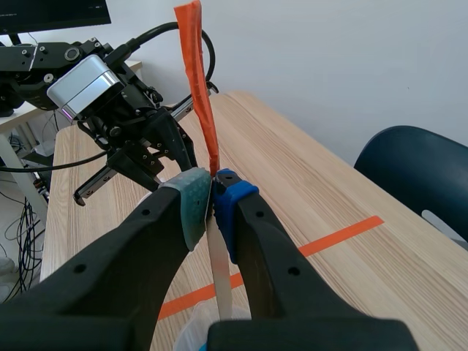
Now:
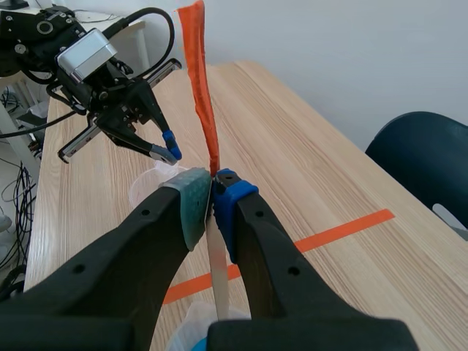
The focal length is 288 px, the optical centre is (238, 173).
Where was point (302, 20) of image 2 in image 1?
[287, 53]
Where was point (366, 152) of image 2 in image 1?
[355, 167]
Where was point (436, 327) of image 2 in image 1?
[430, 320]
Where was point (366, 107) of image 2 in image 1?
[354, 127]
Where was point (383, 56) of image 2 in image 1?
[364, 80]
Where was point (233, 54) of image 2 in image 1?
[226, 87]
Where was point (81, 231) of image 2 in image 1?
hidden
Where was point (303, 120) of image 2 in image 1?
[294, 141]
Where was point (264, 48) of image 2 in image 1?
[254, 80]
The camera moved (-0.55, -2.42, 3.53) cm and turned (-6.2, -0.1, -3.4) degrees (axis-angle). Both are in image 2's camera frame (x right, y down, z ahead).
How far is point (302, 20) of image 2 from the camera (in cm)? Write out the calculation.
Same point in image 1: (287, 53)
Lens distortion: small
Corrected for the turn = (287, 53) rotated by (6.2, 0.1, 3.4) degrees = (298, 18)
Parallax in x = 298 − 302 = -4 px, too small to triangulate
Depth ≈ 93.8 cm
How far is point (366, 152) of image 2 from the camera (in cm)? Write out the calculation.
Same point in image 1: (355, 167)
Lens distortion: small
Corrected for the turn = (355, 167) rotated by (6.2, 0.1, 3.4) degrees = (357, 143)
Parallax in x = 357 − 366 = -9 px, too small to triangulate
Depth ≈ 64.1 cm
